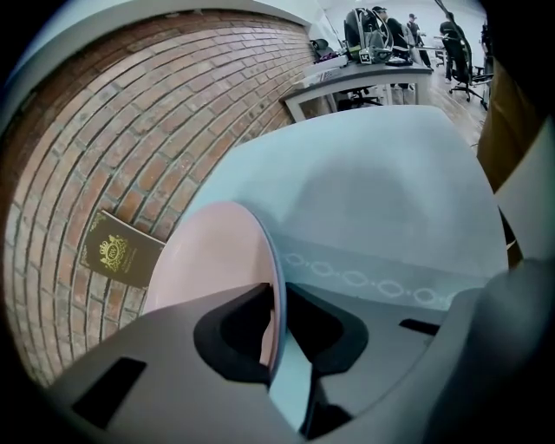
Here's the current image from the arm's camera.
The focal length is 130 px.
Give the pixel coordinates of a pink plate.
<209, 261>

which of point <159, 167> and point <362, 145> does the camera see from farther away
point <159, 167>

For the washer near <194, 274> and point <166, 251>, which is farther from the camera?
I can't find the washer in this picture.

